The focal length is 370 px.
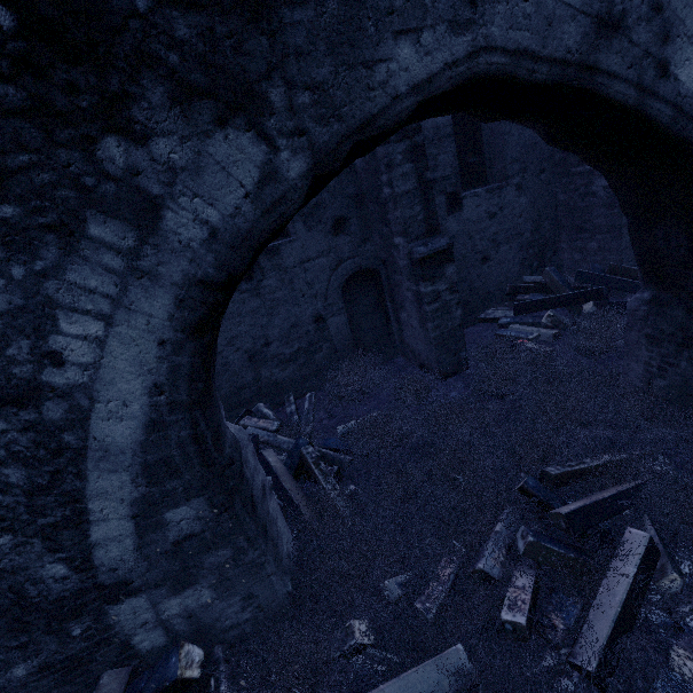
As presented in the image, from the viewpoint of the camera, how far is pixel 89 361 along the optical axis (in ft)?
6.62

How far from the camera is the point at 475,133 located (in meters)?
7.19

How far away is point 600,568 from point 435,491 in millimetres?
1476

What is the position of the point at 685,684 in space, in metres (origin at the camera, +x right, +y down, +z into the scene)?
(2.09, 2.08, 2.21)

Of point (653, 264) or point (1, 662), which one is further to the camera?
point (653, 264)

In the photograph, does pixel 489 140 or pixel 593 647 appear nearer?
pixel 593 647

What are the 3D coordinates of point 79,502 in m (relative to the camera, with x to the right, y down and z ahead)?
(-1.63, 0.95, 2.24)

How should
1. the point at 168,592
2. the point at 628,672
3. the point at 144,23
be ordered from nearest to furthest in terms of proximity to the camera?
the point at 144,23 → the point at 628,672 → the point at 168,592

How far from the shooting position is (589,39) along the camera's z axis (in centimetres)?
218

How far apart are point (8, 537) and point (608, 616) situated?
3.78m

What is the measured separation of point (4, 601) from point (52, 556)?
1.32ft

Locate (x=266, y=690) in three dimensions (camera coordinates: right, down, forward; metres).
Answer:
(-0.59, 2.53, 2.67)

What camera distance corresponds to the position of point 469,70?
2.09 metres

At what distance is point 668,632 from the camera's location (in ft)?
8.15

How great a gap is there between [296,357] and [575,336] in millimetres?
4980

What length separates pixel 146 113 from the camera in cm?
174

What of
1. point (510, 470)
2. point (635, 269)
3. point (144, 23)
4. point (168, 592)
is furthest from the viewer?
point (635, 269)

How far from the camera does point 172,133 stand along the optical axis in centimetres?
179

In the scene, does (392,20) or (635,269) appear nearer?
(392,20)

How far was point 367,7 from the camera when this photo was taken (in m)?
1.85

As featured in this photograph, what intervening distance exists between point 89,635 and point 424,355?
17.4 feet

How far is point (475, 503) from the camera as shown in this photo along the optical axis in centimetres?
341

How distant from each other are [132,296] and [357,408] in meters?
4.56
